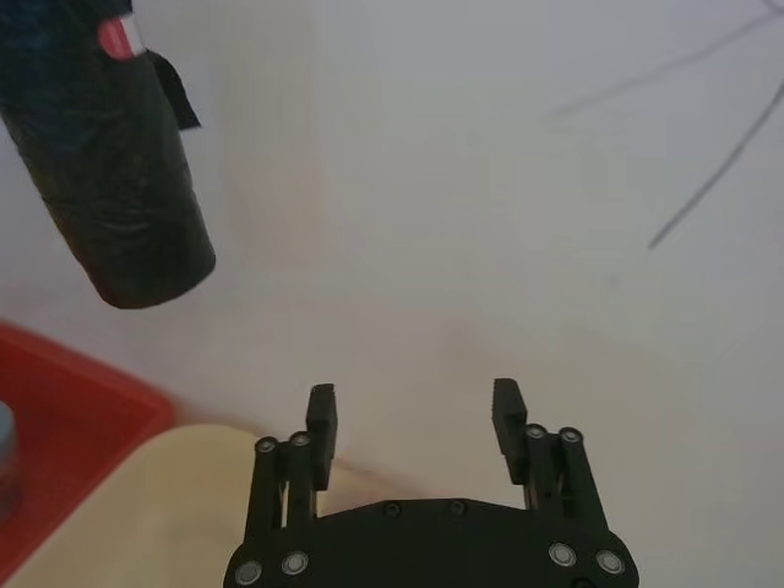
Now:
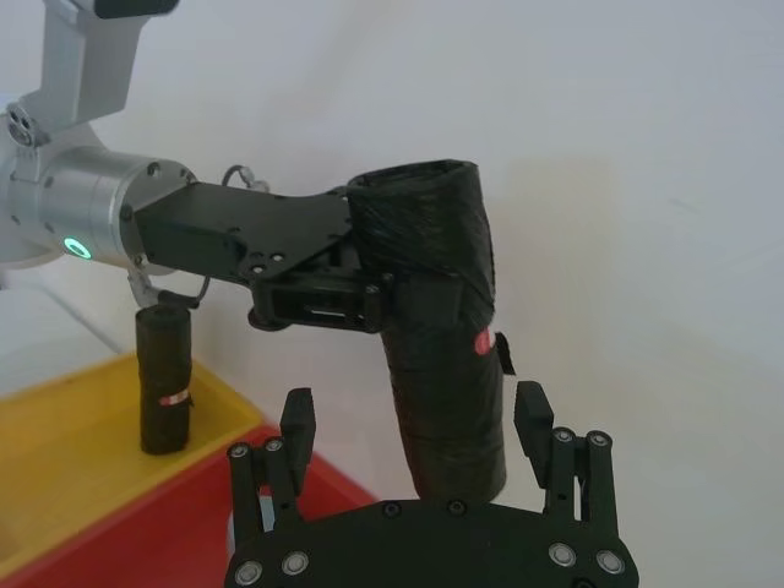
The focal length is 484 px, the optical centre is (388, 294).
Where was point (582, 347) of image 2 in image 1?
[345, 155]
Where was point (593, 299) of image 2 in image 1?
[352, 93]
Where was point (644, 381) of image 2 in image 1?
[411, 188]
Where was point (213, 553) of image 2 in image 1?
out of view
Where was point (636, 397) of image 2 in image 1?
[403, 208]
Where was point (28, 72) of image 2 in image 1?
out of view
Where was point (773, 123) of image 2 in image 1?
out of view
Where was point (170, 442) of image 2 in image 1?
out of view
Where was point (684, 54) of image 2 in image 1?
out of view
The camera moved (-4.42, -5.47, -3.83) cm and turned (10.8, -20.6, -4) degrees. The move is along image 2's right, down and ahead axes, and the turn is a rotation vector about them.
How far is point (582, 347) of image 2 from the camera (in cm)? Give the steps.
Match in image 1: (345, 155)
Lens distortion: small
Corrected for the turn = (345, 155) rotated by (-10.8, 20.6, 4) degrees = (528, 251)
Shift in y = 251 - 347 = -96 px
Pixels from centre = 251 - 294 = -43 px
Depth = (focal length * move down - pixels from centre * move ahead) / shift = (484 * (-5.47) - (-43) * (-3.83)) / (-96) = (-2647.48 - 164.69) / (-96) = -2812.17 / (-96) = 29.3 cm
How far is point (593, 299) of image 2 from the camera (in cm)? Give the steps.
Match in image 1: (352, 93)
Lens distortion: small
Corrected for the turn = (352, 93) rotated by (-10.8, 20.6, 4) degrees = (538, 192)
Shift in y = 192 - 299 = -107 px
Pixels from centre = 192 - 294 = -102 px
Depth = (focal length * move down - pixels from centre * move ahead) / shift = (484 * (-5.47) - (-102) * (-3.83)) / (-107) = (-2647.48 - 390.66) / (-107) = -3038.14 / (-107) = 28.4 cm
